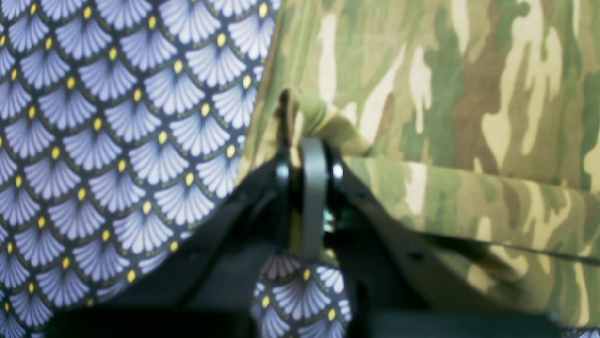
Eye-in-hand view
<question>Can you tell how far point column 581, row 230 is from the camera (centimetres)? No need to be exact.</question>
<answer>14 cm</answer>
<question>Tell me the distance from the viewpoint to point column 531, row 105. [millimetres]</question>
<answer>150 mm</answer>
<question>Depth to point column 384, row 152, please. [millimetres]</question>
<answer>151 mm</answer>
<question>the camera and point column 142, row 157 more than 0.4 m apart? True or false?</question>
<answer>false</answer>
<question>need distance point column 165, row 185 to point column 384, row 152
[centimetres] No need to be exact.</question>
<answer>13 cm</answer>
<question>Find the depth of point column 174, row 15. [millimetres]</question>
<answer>154 mm</answer>
